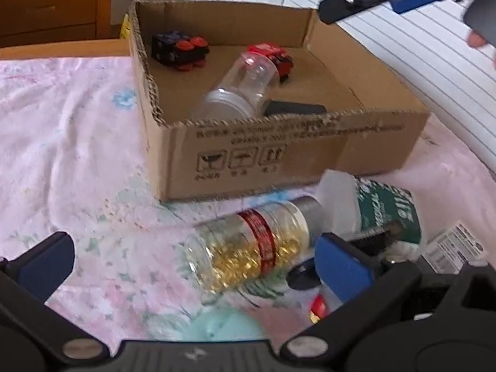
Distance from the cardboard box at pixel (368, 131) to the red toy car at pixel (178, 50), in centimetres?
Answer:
Approx. 21.3 centimetres.
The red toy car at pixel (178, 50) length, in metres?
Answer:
Approx. 0.061 metres.
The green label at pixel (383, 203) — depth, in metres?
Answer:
Approx. 0.259 metres.
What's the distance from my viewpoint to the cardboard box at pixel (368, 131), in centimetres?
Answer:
Approx. 29.1 centimetres.
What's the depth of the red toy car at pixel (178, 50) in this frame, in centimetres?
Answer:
Approx. 39.9 centimetres.
